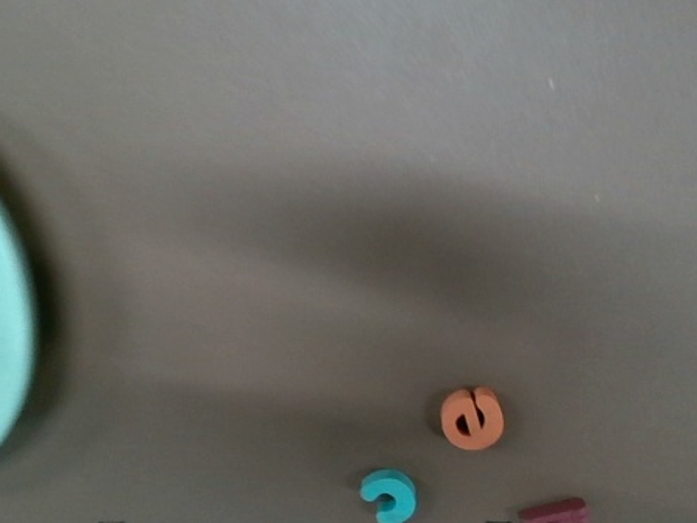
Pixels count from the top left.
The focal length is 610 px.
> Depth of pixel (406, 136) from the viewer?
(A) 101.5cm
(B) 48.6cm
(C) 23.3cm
(C) 23.3cm
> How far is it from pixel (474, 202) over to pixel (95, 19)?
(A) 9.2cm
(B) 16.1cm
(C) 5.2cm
(B) 16.1cm
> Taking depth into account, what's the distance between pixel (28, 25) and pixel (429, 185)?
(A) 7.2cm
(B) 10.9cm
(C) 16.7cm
(C) 16.7cm
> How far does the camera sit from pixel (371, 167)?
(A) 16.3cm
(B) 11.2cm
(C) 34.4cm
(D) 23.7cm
(D) 23.7cm
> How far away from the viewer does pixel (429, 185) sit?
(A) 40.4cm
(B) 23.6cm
(B) 23.6cm
